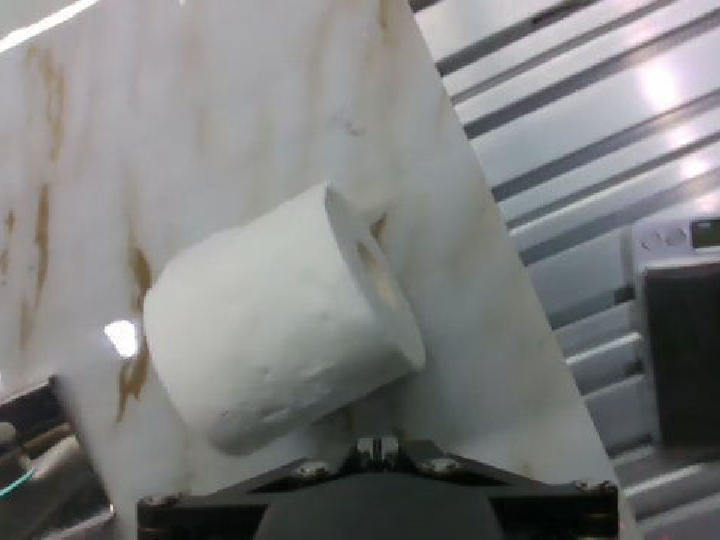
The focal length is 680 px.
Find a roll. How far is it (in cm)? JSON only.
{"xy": [281, 324], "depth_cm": 30.9}
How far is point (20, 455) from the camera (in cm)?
43.9
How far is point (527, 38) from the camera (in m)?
0.386
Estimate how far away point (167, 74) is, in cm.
41.9
